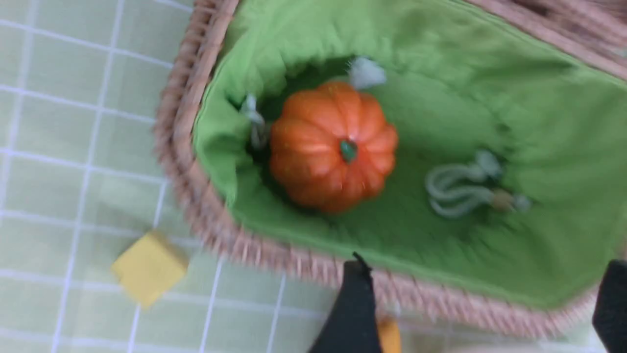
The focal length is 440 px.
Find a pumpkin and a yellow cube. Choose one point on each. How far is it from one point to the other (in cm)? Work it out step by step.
Pumpkin: pixel (334, 138), depth ≈ 26.7 cm
Yellow cube: pixel (149, 268), depth ≈ 27.5 cm
Gap in the image plane ≈ 13.9 cm
Depth gap = 27.5 - 26.7 = 0.8 cm
Distance = √(gap in the image plane² + depth gap²) = √(13.9² + 0.8²) = 13.9 cm
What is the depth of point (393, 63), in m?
0.29
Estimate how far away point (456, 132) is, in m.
0.33
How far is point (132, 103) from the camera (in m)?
0.30
